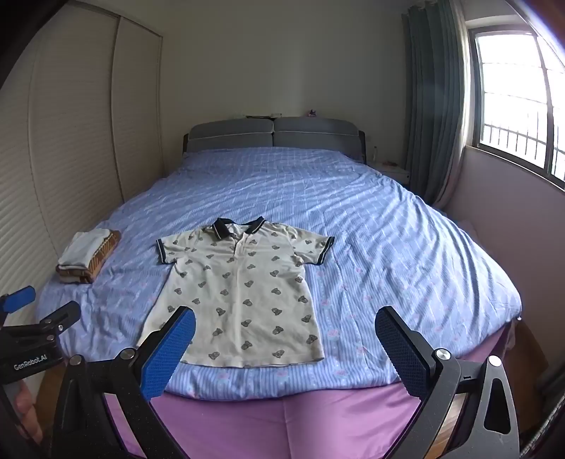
how far away is the grey padded headboard at 272,135 from the camera in this shot
Use cm. Reply in plain English.

The camera is 197.9 cm from the grey padded headboard at 272,135.

distance camera the spot at 463,246
Use cm. Reply in plain English.

61.8 cm from the camera.

Looking at this photo, is the spot at 315,161 farther from the camera than the spot at 423,193?

No

